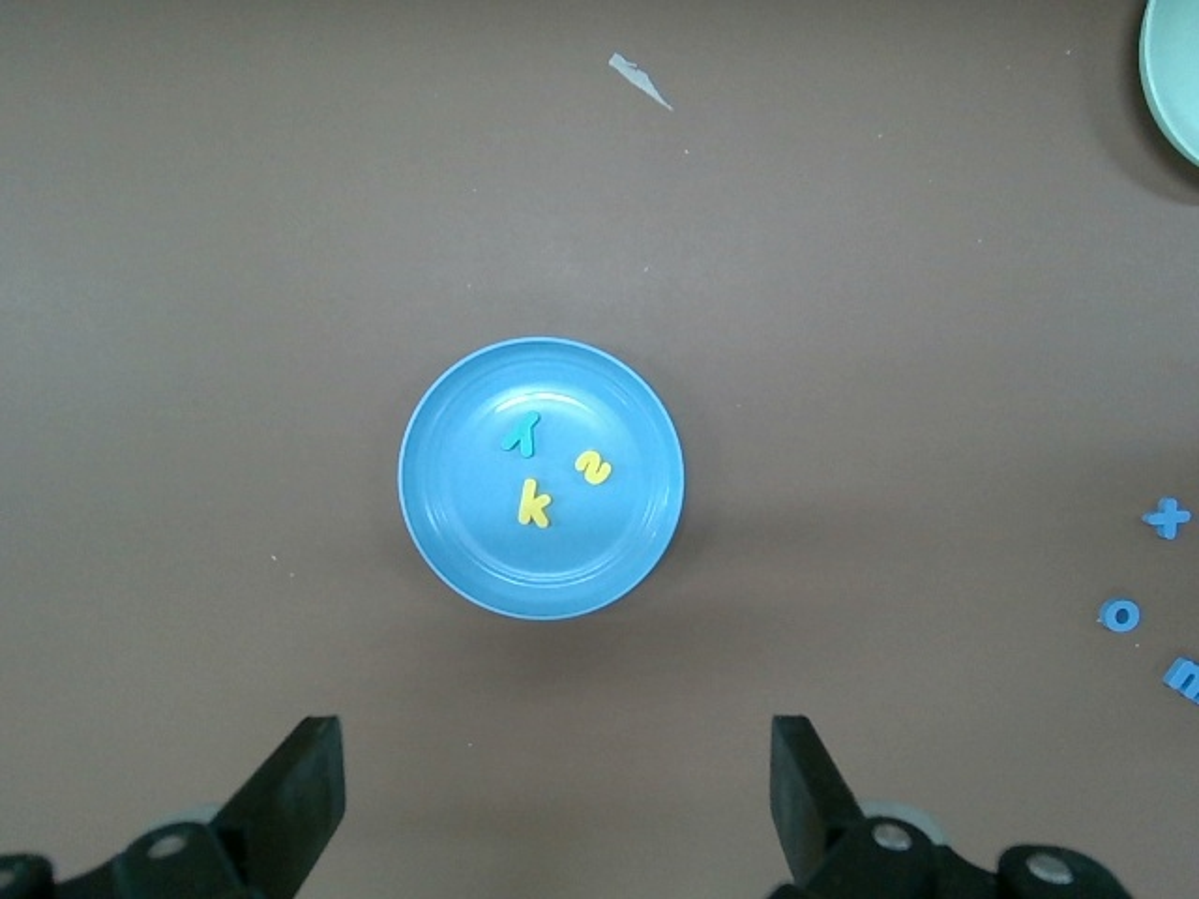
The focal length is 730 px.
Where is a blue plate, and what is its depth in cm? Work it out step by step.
Location: (534, 420)
Endpoints: (398, 478), (682, 478)
Size in the image = 682 - 398 = 284 px
Real size ≈ 19.7 cm
Depth = focal length × real size / size in the image = 730 × 19.7 / 284 = 50.6 cm
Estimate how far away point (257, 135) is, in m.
0.503
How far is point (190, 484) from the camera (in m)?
0.528
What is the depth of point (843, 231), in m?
0.507
